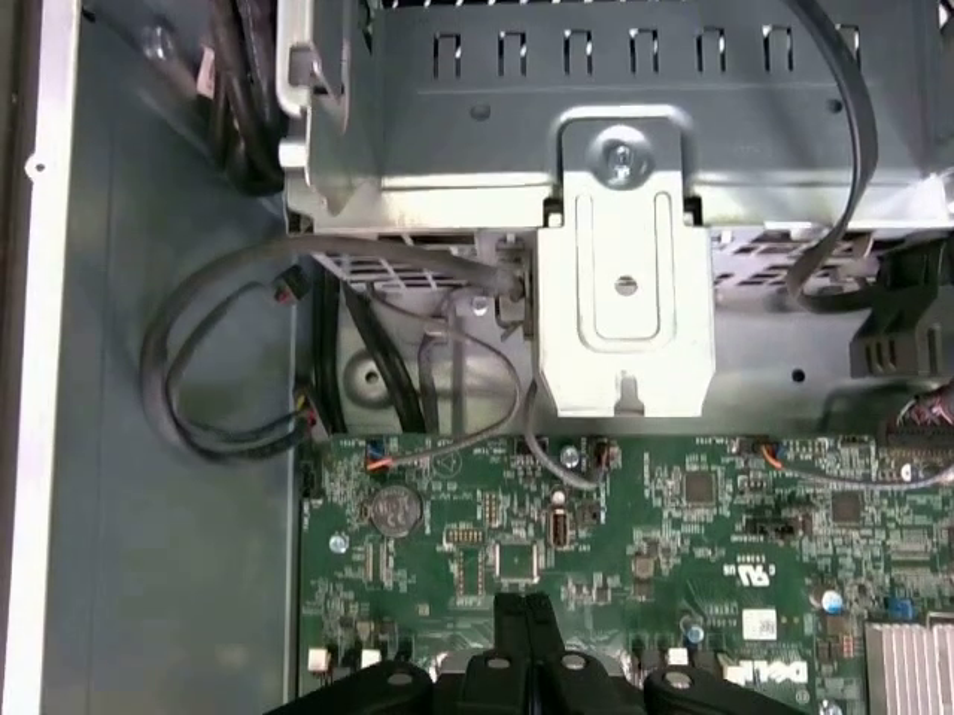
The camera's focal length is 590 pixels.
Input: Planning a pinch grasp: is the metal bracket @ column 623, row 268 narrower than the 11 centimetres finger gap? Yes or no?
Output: Yes
